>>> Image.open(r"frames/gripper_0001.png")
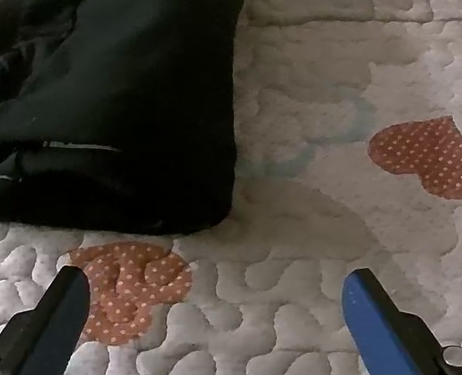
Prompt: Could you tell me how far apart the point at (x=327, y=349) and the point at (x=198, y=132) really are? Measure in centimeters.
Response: 10.7

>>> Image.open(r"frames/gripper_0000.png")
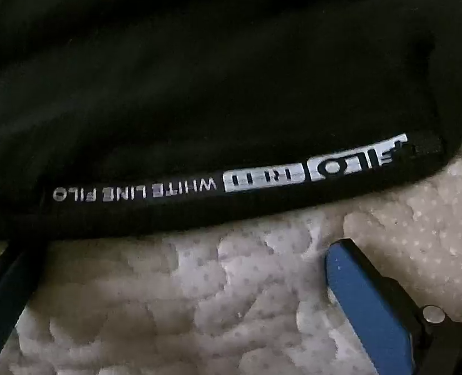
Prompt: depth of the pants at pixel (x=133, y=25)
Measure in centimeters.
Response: 12.6

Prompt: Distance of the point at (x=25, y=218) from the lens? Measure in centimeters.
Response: 9.6

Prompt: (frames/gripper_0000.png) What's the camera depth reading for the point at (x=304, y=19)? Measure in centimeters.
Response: 14.5

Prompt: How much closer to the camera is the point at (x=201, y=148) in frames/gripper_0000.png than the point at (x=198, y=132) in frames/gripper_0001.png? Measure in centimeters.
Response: 4.2

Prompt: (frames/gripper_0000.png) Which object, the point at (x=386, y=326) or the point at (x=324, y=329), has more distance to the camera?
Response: point at (x=324, y=329)

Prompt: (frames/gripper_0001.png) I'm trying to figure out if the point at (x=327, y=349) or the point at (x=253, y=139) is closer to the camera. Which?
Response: point at (x=327, y=349)

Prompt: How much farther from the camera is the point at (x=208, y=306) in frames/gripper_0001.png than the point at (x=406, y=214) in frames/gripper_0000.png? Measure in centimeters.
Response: 4.8

